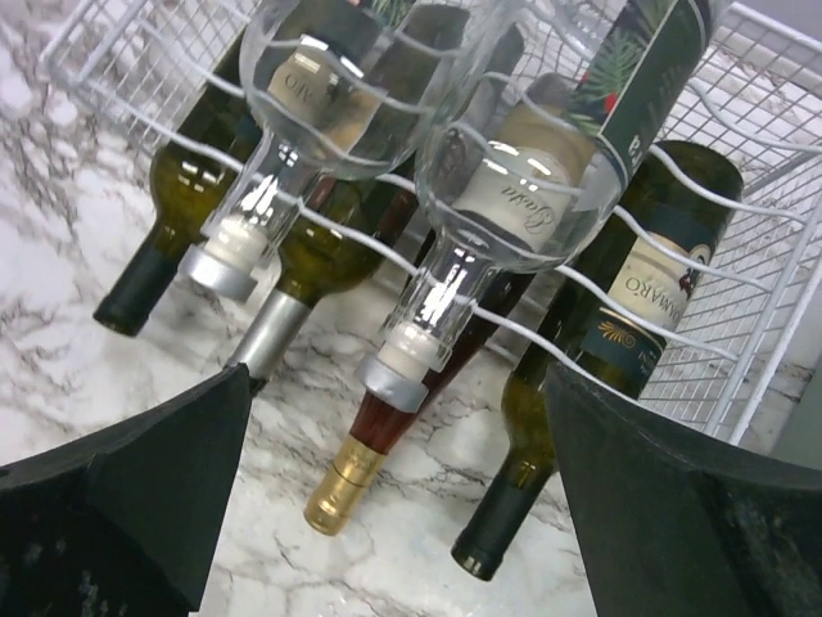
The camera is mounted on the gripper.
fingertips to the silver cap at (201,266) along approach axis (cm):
7.2
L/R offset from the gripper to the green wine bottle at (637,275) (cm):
right: 13.5
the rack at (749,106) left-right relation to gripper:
right
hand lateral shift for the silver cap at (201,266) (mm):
left: 85
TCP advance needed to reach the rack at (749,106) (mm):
293
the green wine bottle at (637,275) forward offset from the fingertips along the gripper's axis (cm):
12.1
